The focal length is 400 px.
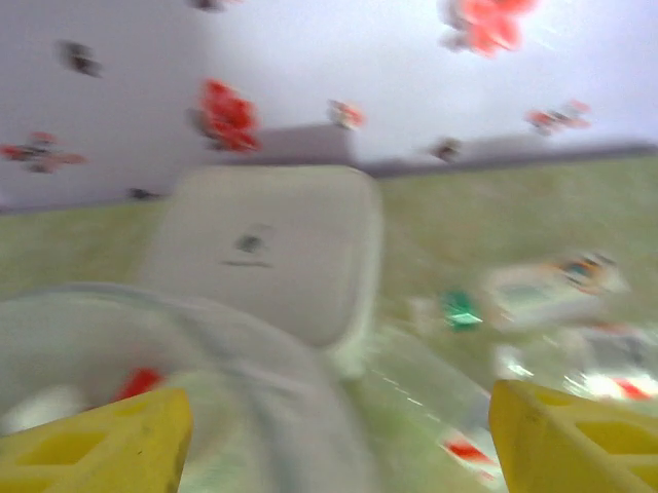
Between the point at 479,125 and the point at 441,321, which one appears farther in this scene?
the point at 479,125

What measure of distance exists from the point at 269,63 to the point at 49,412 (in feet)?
1.28

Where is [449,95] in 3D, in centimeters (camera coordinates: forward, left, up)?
(47.8, -14.1, 18.3)

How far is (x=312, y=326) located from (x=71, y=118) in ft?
1.44

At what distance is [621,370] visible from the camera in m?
0.34

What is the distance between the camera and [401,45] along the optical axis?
0.43 metres

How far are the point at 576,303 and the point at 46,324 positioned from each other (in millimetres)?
417

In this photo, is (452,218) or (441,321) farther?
(452,218)

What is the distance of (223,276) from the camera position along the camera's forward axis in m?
0.42

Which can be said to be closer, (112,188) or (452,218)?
(452,218)

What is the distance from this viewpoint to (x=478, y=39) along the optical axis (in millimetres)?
420

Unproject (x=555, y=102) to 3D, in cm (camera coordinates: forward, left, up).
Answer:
(47.9, -27.0, 17.5)

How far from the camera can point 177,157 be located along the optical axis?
58.1cm

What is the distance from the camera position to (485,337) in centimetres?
43.0

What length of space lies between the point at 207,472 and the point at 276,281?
0.740ft

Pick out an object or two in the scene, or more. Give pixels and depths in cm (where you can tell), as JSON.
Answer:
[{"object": "clear red-labelled bottle", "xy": [483, 416]}, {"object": "bin", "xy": [206, 339], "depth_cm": 17.2}]

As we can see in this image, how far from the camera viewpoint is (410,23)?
409mm

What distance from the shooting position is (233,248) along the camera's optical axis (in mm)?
435
